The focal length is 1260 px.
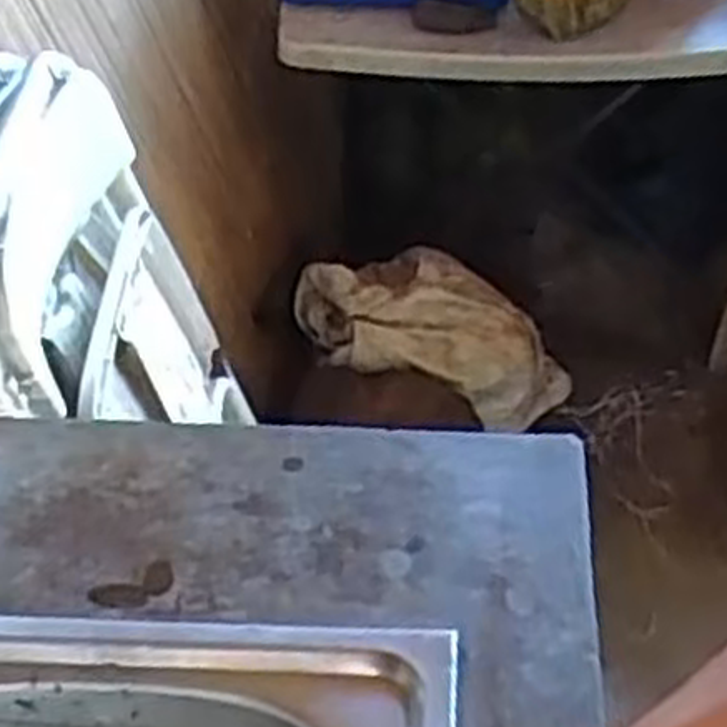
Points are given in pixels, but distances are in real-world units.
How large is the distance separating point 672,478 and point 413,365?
1.456 feet

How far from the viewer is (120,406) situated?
1.084 metres

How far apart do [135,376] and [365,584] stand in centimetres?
41.6

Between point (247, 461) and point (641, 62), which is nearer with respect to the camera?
point (247, 461)

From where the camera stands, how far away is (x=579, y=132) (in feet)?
6.731

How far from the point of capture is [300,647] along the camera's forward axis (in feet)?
2.465

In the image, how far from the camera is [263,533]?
2.694 feet

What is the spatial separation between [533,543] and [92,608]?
275mm

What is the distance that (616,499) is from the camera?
6.348 ft

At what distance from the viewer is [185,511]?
0.838 m

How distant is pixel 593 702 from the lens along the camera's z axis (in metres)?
0.726

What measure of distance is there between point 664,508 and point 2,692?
1.333 m

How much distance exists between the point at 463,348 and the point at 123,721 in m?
1.163

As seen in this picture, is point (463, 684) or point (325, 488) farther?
point (325, 488)

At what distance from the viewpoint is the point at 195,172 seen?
1.847m

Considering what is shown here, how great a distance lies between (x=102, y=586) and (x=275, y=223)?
133.4 cm

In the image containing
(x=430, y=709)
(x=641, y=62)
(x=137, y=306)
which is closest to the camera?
(x=430, y=709)

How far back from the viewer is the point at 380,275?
1.944m

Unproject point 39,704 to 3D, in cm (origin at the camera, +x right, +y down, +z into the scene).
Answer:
(-19.3, 20.1, 76.4)

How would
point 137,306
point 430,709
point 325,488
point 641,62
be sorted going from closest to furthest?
1. point 430,709
2. point 325,488
3. point 137,306
4. point 641,62

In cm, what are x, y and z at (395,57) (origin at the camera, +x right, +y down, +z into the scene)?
(4.6, -44.7, 180.1)

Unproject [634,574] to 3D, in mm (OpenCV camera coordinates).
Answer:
(381, 294, 1813)

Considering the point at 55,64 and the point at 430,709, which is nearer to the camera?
the point at 430,709
